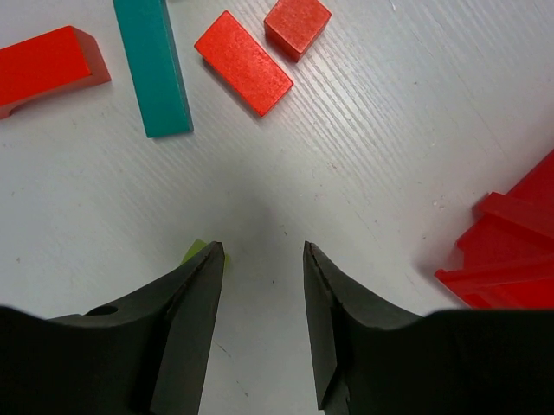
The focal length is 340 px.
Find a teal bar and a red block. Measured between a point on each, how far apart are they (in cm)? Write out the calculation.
Teal bar: pixel (143, 19), depth ≈ 17.9 cm
Red block: pixel (229, 49), depth ≈ 17.3 cm
Difference in the image plane ≈ 5.1 cm
Depth difference = 17.9 - 17.3 = 0.6 cm
Straight-line distance = √(difference in the image plane² + depth difference²) = √(5.1² + 0.6²) = 5.1 cm
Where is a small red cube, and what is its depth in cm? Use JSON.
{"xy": [295, 22], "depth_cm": 16.9}
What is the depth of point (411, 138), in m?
0.207
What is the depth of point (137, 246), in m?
0.223
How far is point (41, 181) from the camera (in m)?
0.212
